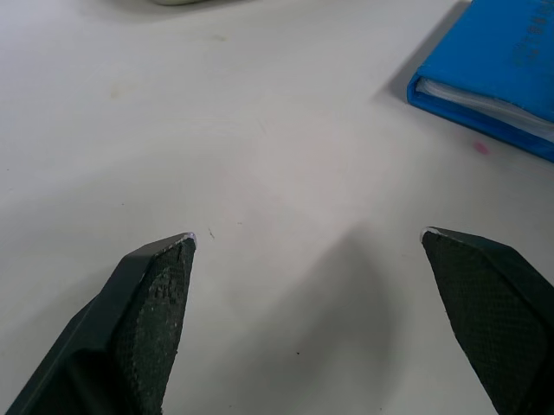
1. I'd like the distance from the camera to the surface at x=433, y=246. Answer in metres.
about 0.096 metres
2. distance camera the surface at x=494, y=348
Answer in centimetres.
about 7.0 centimetres
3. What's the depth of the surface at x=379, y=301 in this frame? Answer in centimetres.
about 11.9 centimetres
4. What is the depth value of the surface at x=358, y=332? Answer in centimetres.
about 11.3 centimetres
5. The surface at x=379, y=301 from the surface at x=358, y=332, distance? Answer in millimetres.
about 14 millimetres
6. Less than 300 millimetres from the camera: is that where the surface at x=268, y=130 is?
yep
